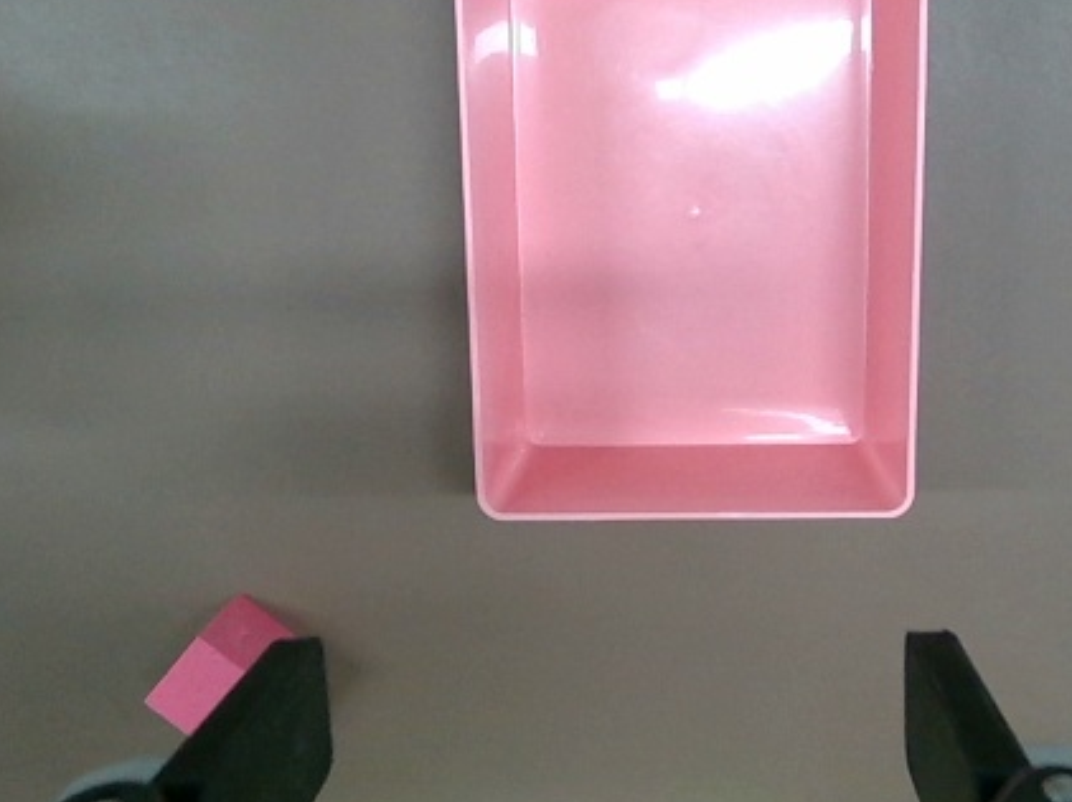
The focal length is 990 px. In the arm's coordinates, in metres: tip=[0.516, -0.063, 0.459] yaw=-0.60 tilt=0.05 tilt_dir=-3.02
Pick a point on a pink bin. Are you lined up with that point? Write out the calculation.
Pink bin: at (476, 186)
Spot straight below the gripper: (684, 276)
Gap right in the picture ≈ -0.109 m
Gap up in the picture ≈ 0.061 m
Picture right, in the arm's axes = (cos(yaw), sin(yaw)) = (cos(-0.60), sin(-0.60)) = (0.825, -0.565)
Picture up, in the arm's axes = (-sin(yaw), cos(yaw)) = (0.565, 0.825)
Move = gap right × picture right + gap up × picture up = -0.109 × (0.825, -0.565) + 0.061 × (0.565, 0.825) = (-0.055, 0.112) m
New position = tip + move = (0.516, -0.063) + (-0.055, 0.112) = (0.461, 0.049) m
Distance to move = √((-0.055)² + 0.112²) = 0.125 m
Lined up (within 0.02 m)? 0.125 ≥ 0.02, so no
